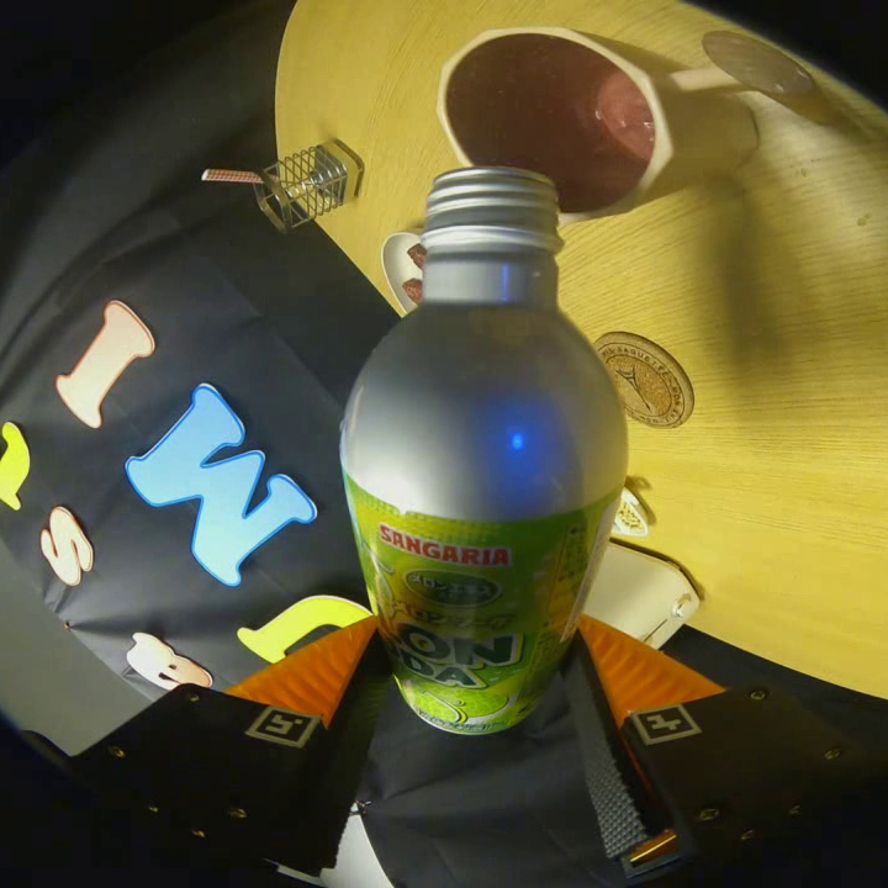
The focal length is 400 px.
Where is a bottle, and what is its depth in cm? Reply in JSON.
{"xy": [485, 417], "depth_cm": 6.8}
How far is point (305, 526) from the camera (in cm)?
69.6
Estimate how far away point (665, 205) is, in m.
0.173
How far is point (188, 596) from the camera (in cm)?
65.8
